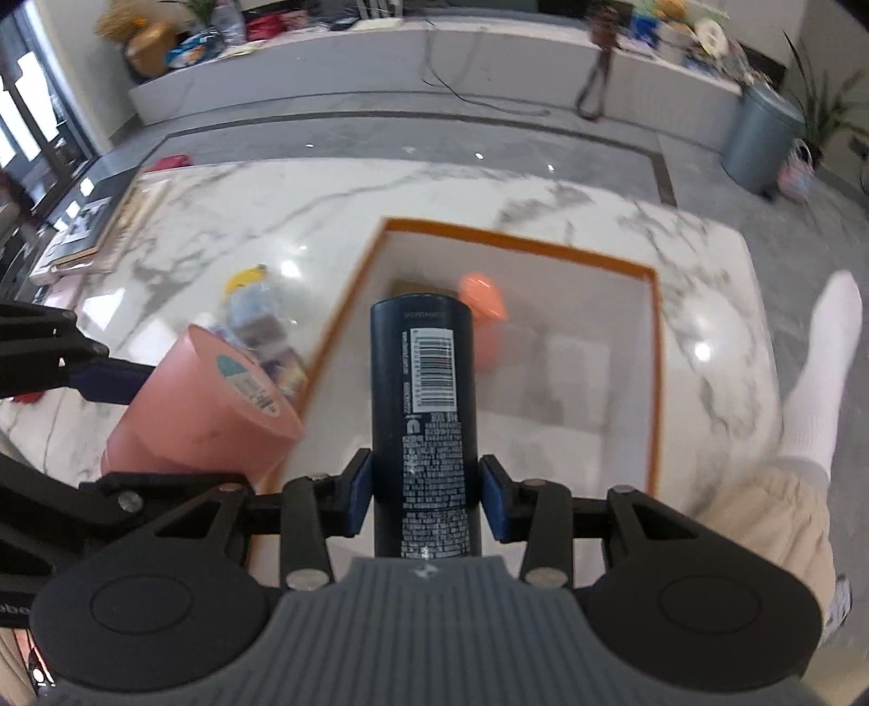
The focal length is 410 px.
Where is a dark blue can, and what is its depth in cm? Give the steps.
Position in the image: (423, 391)
Edges: (372, 428), (475, 425)
Size in pixels = √((475 − 372)² + (428 − 425)²) = 103 px
Actual size ≈ 3.5 cm
Distance = focal length × actual size / size in pixels = 410 × 3.5 / 103 = 13.9 cm
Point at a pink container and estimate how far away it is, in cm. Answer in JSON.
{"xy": [206, 413], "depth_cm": 10.7}
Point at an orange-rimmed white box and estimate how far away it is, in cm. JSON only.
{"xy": [654, 380], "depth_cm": 22.8}
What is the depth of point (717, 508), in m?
0.260
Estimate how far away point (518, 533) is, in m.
0.097
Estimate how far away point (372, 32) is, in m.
1.203
